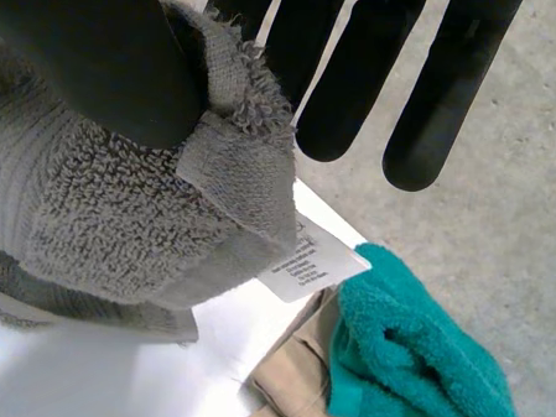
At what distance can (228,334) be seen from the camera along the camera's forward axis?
359 millimetres

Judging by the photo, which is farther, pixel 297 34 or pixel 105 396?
pixel 105 396

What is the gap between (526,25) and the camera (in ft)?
1.823

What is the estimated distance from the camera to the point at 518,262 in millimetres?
647

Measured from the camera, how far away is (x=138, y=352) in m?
0.297

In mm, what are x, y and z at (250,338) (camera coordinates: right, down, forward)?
(-21, 97, 372)

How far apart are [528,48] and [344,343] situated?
443mm

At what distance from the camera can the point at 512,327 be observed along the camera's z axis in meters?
0.674

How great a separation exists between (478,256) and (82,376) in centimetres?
54.3

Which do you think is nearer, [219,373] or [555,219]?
[219,373]

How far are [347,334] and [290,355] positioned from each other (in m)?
0.041

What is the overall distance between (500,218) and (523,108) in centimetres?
14.2

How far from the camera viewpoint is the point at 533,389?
68.7 centimetres

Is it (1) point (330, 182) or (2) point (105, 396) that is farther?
(1) point (330, 182)

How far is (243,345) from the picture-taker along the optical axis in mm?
362

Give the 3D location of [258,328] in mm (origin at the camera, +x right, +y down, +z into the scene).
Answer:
(-16, 92, 385)

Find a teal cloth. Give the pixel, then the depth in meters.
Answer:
[416,378], 0.286 meters

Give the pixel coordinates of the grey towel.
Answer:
(56, 203)

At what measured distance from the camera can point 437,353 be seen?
27.4 centimetres
